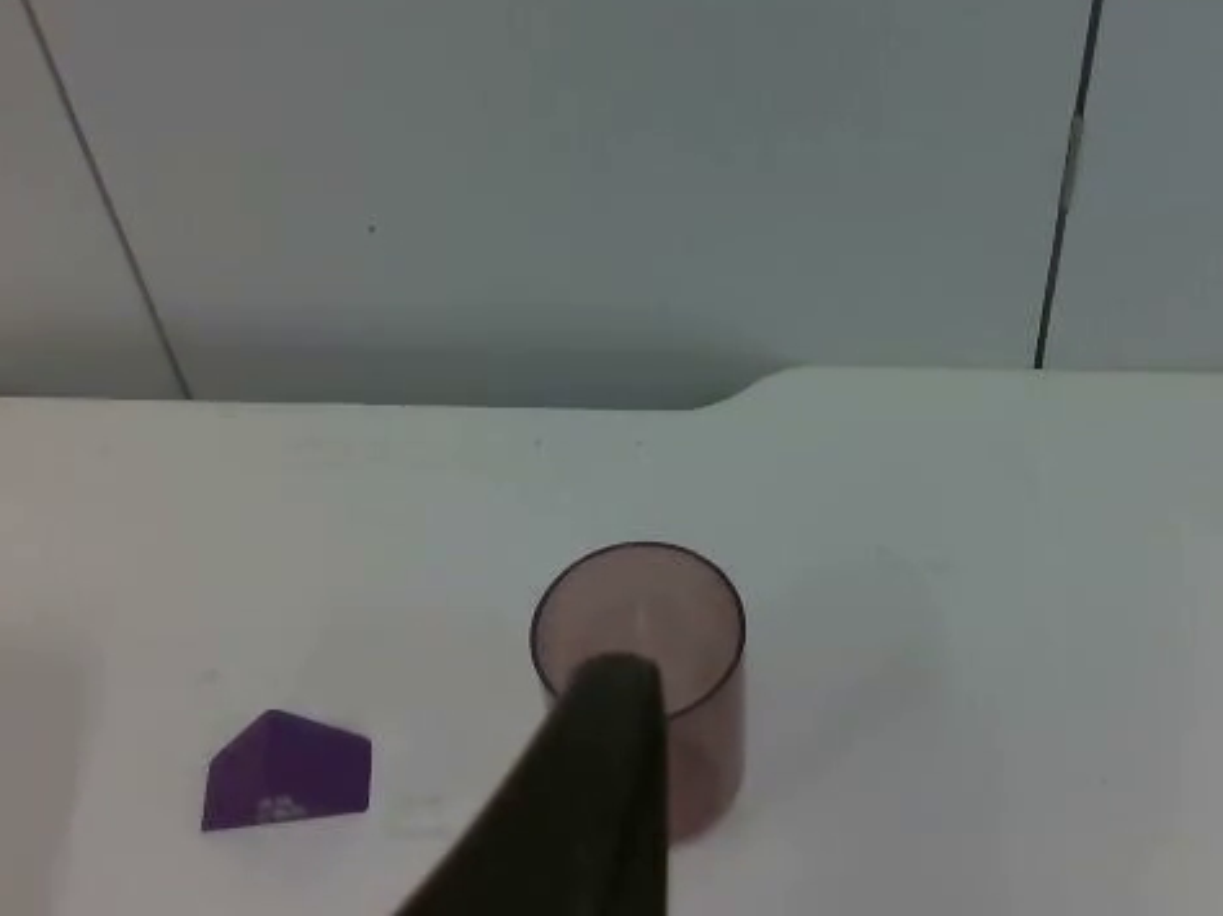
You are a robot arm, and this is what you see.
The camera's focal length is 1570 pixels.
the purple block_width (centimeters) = 3.9
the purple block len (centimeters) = 5.9
